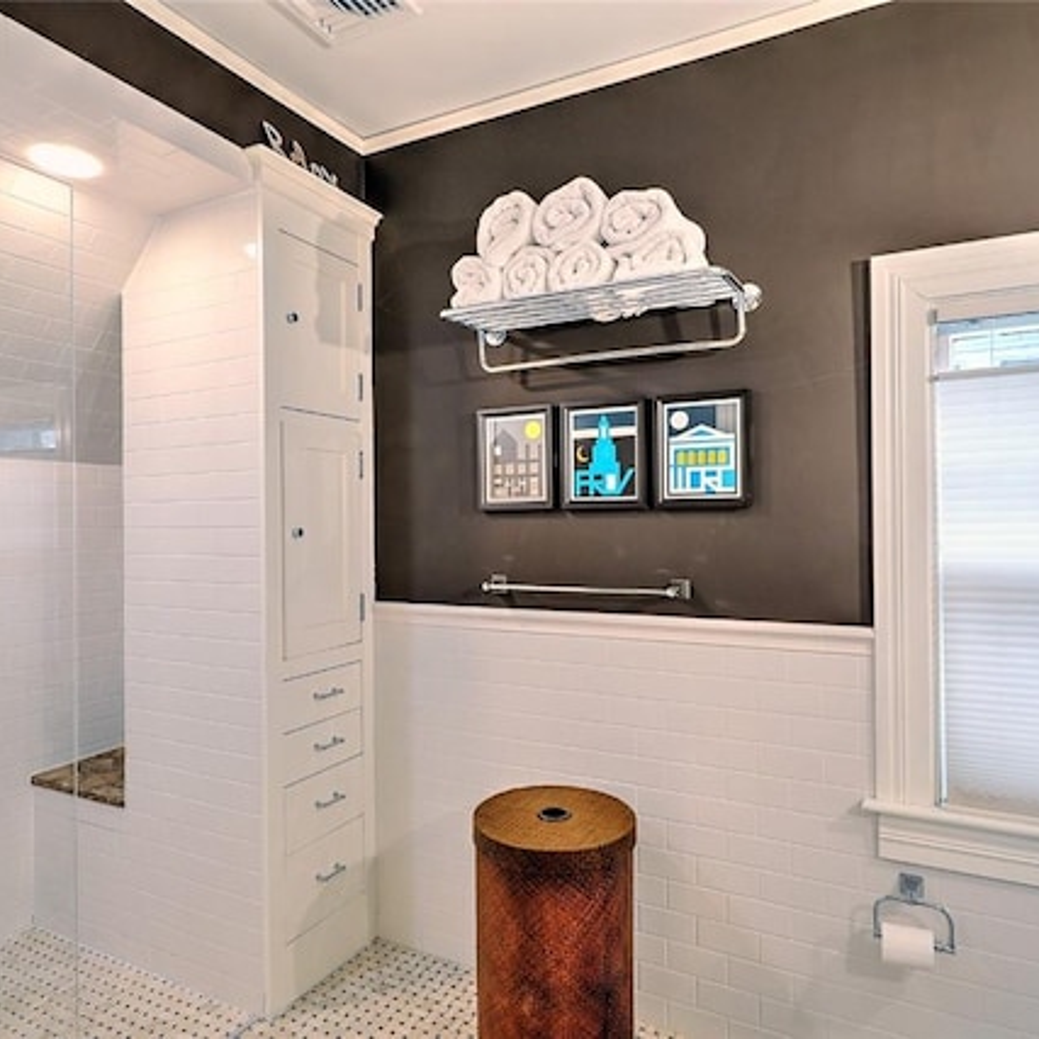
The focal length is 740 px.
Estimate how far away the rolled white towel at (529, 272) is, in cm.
190.8
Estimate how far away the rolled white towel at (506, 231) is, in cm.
196.0
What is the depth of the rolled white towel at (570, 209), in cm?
189.5
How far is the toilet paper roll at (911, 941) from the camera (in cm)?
164.6
